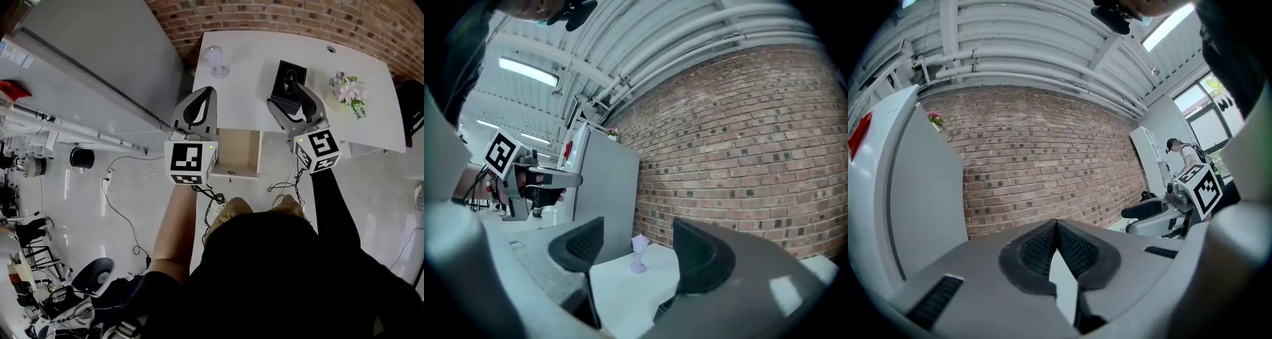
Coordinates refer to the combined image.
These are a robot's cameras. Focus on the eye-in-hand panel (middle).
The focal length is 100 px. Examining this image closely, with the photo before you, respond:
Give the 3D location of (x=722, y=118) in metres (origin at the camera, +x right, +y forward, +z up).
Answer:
(0.622, 0.525, 0.356)

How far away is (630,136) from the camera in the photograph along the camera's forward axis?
1.254 m

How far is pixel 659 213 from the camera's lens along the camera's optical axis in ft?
2.399

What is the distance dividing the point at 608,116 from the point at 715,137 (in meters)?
2.034

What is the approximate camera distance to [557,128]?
9.256ft

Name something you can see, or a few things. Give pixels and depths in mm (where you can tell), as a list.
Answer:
- table (621, 291)
- little lilac goblet (638, 253): 381 mm

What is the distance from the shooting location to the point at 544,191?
0.557 feet

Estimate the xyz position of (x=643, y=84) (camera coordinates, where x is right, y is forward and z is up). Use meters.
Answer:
(0.136, 1.207, 1.243)

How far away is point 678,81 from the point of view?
34.31 inches

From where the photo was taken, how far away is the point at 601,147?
2.203 ft

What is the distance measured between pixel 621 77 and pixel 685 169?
1362 mm

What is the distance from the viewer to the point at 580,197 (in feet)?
1.761

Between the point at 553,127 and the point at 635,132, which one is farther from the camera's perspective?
the point at 553,127

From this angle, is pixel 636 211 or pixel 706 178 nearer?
pixel 706 178

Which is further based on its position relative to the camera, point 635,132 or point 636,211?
point 635,132

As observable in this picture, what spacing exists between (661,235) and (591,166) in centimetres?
70.8

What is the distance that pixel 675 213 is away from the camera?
647 mm

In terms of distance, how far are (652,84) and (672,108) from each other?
68.1 centimetres
